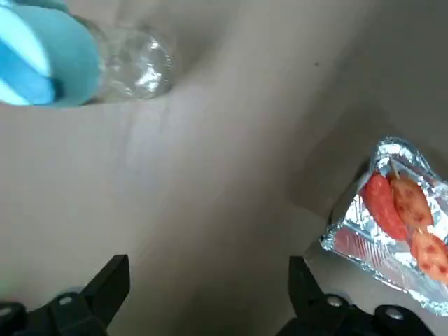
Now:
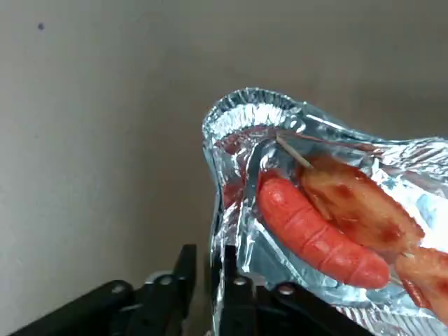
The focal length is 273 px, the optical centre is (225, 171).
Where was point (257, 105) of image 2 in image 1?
[403, 148]
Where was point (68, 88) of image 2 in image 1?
[311, 95]
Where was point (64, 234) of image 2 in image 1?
[265, 158]
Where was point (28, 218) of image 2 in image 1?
[253, 143]
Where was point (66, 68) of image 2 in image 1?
[316, 87]
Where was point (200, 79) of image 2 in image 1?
[371, 118]
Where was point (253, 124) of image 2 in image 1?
[397, 154]
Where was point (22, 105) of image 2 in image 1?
[285, 93]
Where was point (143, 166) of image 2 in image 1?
[322, 144]
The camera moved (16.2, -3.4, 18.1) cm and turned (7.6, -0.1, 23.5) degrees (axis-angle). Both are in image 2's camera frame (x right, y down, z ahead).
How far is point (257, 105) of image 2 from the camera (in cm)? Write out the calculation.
Same point in image 1: (403, 148)
Lens distortion: small
With the camera's turn undone = (403, 148) rotated by (-7.6, 0.1, -23.5) degrees = (384, 115)
Disparity in x = 384 - 257 = 127 px
Pixels from centre = 384 - 225 = 159 px
Depth = (focal length * move right - pixels from centre * move ahead) / disparity = (273 * 16.2 - 159 * 18.1) / 127 = (4422.6 - 2877.9) / 127 = 1544.7 / 127 = 12.2 cm
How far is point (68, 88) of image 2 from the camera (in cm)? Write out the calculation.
Same point in image 1: (311, 95)
Lens distortion: small
With the camera's turn undone = (311, 95) rotated by (-7.6, 0.1, -23.5) degrees = (280, 105)
Disparity in x = 280 - 68 = 212 px
Pixels from centre = 280 - 225 = 55 px
Depth = (focal length * move right - pixels from centre * move ahead) / disparity = (273 * 16.2 - 55 * 18.1) / 212 = (4422.6 - 995.5) / 212 = 3427.1 / 212 = 16.2 cm
